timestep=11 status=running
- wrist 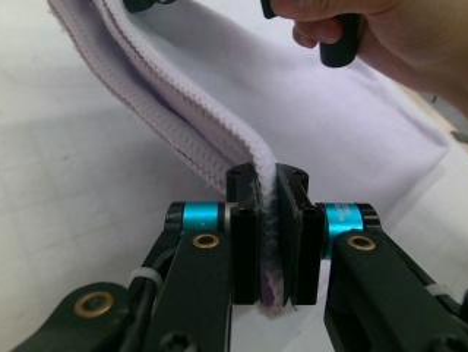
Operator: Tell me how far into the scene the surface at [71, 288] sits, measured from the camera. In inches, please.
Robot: 5.4 in
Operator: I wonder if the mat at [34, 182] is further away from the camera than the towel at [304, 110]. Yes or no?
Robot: no
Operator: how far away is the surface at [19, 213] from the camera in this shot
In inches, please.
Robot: 5.8 in
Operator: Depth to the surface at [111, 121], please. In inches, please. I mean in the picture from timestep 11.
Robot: 8.0 in
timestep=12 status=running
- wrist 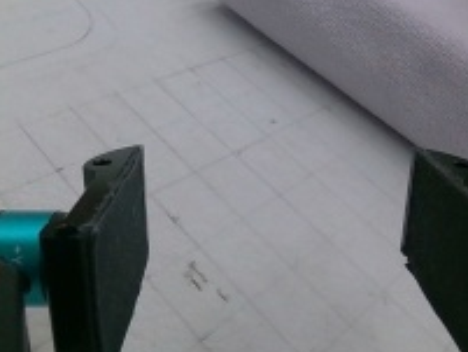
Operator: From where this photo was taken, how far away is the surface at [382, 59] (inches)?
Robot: 8.2 in
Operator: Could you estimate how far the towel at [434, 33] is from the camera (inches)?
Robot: 7.9 in
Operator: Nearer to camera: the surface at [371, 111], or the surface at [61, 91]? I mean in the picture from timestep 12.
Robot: the surface at [61, 91]
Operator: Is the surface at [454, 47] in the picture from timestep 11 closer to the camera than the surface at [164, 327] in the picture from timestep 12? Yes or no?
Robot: no
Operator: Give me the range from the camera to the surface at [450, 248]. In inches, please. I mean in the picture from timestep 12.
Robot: 3.4 in
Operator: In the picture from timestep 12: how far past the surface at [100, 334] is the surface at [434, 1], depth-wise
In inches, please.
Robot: 6.4 in
